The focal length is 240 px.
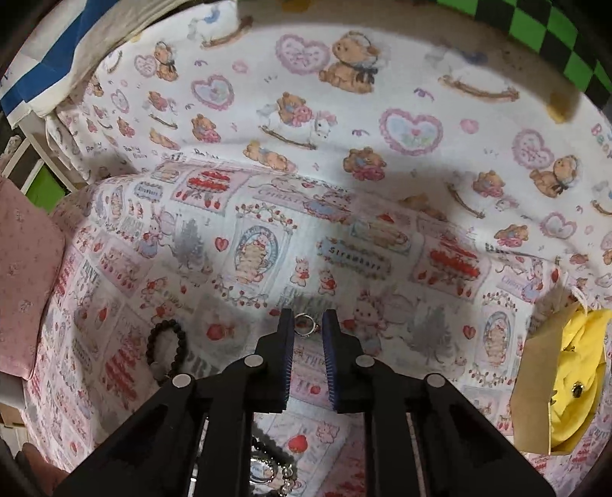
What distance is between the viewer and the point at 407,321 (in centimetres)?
12.7

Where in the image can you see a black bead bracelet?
[167,350]

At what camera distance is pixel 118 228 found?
0.176m

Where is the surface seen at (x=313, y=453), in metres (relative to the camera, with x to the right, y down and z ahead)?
(0.005, 0.111, 0.097)

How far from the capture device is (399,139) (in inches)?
4.61

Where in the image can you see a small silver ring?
[305,325]

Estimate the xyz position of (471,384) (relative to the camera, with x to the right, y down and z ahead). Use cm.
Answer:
(10.5, 8.1, 10.4)

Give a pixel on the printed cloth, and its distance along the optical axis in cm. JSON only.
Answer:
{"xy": [268, 245], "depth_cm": 14.5}

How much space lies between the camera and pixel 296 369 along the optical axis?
0.119 meters

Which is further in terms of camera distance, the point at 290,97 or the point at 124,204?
the point at 124,204

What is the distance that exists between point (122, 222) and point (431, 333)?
10.74 inches

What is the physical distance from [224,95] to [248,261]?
11.6 centimetres

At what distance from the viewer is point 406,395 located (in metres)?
0.063

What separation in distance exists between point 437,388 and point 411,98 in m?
0.127

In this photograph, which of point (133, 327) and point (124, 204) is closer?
point (133, 327)

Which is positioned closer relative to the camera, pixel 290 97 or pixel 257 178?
pixel 290 97

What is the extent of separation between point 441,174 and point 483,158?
0.103ft

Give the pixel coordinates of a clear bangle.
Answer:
(268,465)

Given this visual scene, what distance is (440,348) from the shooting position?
118 millimetres

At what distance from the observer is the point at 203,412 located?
0.205ft

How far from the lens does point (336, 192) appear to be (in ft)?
0.534
